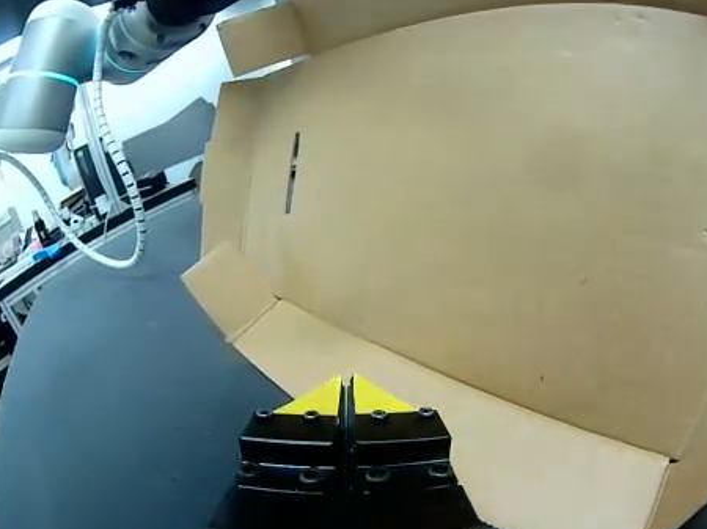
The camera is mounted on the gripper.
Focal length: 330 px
Input: How far away from the viewer does the spot at pixel (275, 466) sit?
Output: 0.070 meters
Input: What's the camera's distance to the spot at pixel (104, 401)?
Output: 0.129 meters
Input: How far off is the spot at pixel (190, 231) from whoever took this picture?
Output: 0.377 meters
Input: depth of the spot at pixel (159, 85)
Output: 2.399 meters
